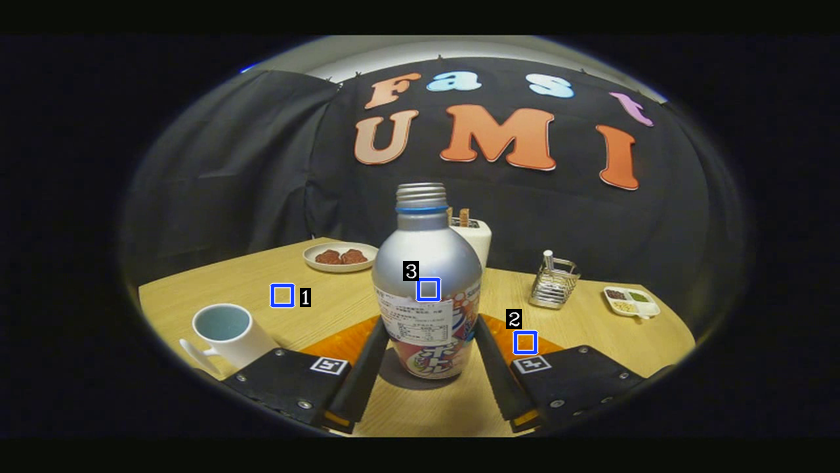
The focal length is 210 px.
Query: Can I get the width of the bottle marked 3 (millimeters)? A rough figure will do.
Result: roughly 59mm
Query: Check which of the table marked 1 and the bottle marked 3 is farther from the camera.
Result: the table
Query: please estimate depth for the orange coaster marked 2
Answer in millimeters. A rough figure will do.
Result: roughly 101mm
